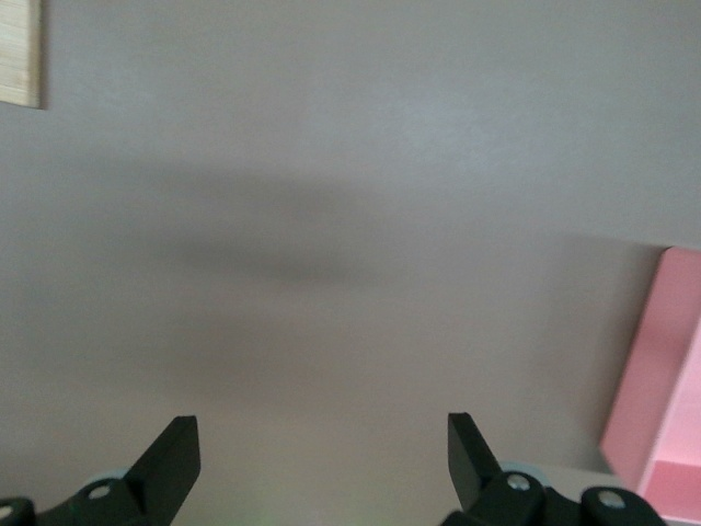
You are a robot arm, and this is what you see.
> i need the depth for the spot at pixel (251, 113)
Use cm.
roughly 50.5 cm
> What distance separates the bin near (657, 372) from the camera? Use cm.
roughly 49.9 cm
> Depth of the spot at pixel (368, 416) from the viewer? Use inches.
roughly 23.6 in
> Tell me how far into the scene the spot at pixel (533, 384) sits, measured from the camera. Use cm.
roughly 57.5 cm
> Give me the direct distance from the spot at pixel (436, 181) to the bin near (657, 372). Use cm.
roughly 34.7 cm
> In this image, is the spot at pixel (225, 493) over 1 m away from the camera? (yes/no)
no
